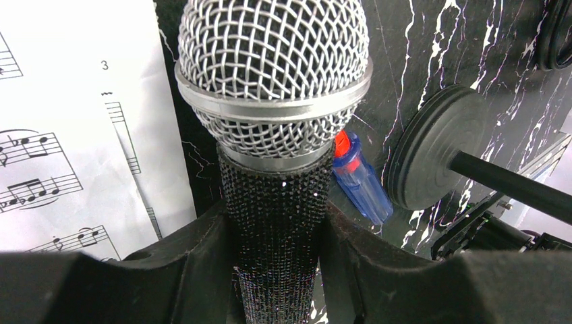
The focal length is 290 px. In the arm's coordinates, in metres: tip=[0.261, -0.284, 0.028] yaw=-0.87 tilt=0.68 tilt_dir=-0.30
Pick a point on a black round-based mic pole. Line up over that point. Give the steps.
Black round-based mic pole: pixel (434, 158)
Going straight down, the gripper lands at: (265, 190)
Gap right in the picture ≈ 0.141 m
Gap up in the picture ≈ -0.018 m (as if seen from straight overhead; perspective puts the point's pixel above the landing spot)
Picture right, in the arm's axes = (cos(yaw), sin(yaw)) = (cos(-0.87), sin(-0.87)) = (0.645, -0.764)
Picture up, in the arm's axes = (-sin(yaw), cos(yaw)) = (0.764, 0.645)
Move = gap right × picture right + gap up × picture up = 0.141 × (0.645, -0.764) + (-0.018) × (0.764, 0.645) = (0.077, -0.119) m
Goal = tip + move = (0.261, -0.284) + (0.077, -0.119) = (0.338, -0.403) m
Length of the move = √(0.077² + (-0.119)²) = 0.142 m
Lined up already (within 0.02 m)? 0.142 ≥ 0.02, so no
